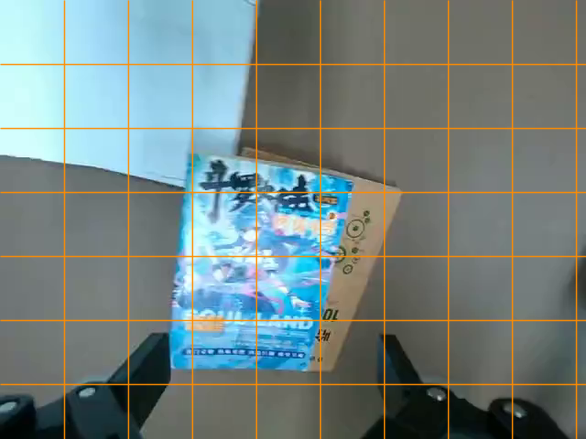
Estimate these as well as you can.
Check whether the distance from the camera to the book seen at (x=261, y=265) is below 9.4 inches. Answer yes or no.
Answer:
No
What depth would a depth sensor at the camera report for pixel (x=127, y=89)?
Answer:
Close to 11.0 inches.
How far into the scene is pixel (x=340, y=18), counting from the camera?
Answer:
About 12.2 inches from the camera.
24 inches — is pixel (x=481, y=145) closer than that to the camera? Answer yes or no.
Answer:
Yes
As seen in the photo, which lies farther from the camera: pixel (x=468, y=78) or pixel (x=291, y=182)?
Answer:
I think pixel (x=468, y=78).
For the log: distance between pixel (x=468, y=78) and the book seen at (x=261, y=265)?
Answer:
That's roughly 11.2 inches.
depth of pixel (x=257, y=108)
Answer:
Roughly 12.4 inches.
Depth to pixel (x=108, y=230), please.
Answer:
Estimated at 12.3 inches.
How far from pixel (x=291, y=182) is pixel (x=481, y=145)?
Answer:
It comes to 9.4 inches.
